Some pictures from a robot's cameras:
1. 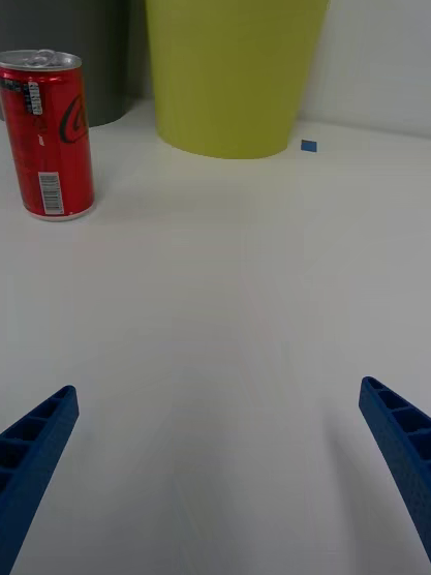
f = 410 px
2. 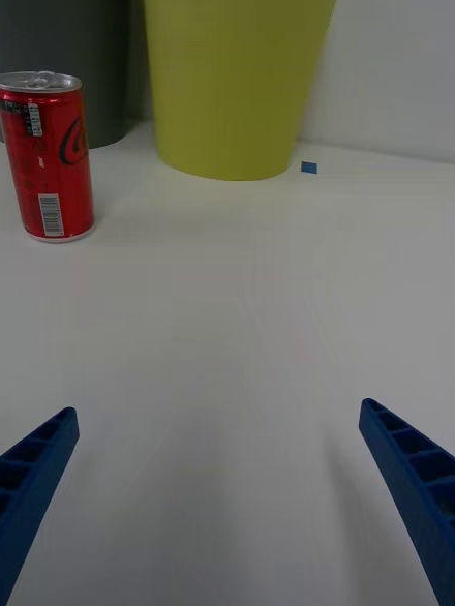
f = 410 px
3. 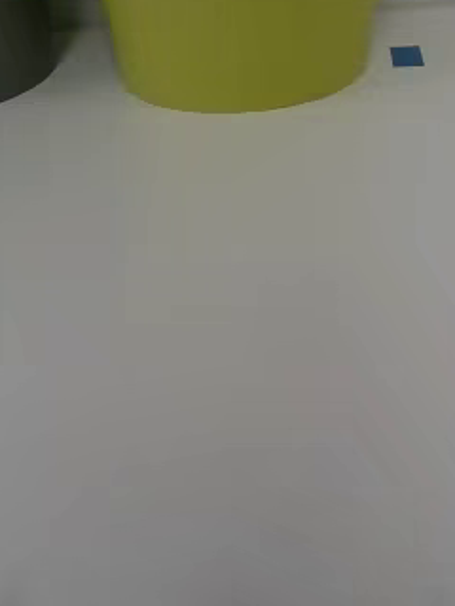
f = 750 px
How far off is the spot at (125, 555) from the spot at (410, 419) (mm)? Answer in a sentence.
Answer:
Measured in 3D, the distance from the spot at (410, 419) to the spot at (125, 555) is 97 millimetres.
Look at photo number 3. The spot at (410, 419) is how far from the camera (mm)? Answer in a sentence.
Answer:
From where the picture was taken, the spot at (410, 419) is about 231 millimetres away.
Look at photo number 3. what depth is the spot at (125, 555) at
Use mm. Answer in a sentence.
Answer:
The spot at (125, 555) lies at roughly 194 millimetres from the camera.
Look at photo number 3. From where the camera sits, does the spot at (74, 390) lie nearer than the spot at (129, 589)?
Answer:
No
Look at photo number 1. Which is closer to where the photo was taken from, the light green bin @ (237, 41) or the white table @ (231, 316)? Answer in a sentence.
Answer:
Weighing the light green bin @ (237, 41) against the white table @ (231, 316) for camera distance, the nearer is the white table.
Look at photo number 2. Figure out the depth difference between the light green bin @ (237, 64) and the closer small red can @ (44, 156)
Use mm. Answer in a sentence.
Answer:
From the camera, the light green bin @ (237, 64) is more distant than the small red can @ (44, 156) by 101 millimetres.
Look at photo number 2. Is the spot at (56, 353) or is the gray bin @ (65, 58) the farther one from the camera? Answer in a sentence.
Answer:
Of the spot at (56, 353) and the gray bin @ (65, 58), the one with the larger depth is the gray bin @ (65, 58).
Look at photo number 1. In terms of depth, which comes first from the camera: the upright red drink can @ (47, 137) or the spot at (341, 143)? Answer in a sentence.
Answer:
The upright red drink can @ (47, 137) and the spot at (341, 143) differ in depth, and the closer of them is the upright red drink can @ (47, 137).
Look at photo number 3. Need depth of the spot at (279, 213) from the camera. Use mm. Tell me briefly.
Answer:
The depth at the spot at (279, 213) is 341 millimetres.
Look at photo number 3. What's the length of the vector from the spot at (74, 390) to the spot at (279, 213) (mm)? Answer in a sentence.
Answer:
The spot at (279, 213) lies at a distance from the spot at (74, 390) of about 137 millimetres.
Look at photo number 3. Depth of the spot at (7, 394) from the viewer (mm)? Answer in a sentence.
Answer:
The spot at (7, 394) lies at roughly 250 millimetres from the camera.
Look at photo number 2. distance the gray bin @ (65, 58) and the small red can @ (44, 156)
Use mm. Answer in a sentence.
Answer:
The Euclidean distance from the gray bin @ (65, 58) to the small red can @ (44, 156) measures 208 millimetres.
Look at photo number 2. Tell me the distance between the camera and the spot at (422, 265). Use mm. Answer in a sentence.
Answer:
Looking through the camera, the spot at (422, 265) is about 331 millimetres away.
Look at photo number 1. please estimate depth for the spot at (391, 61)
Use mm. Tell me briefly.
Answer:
The spot at (391, 61) sits 494 millimetres from the camera.
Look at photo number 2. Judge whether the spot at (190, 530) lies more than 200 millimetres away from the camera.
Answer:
No
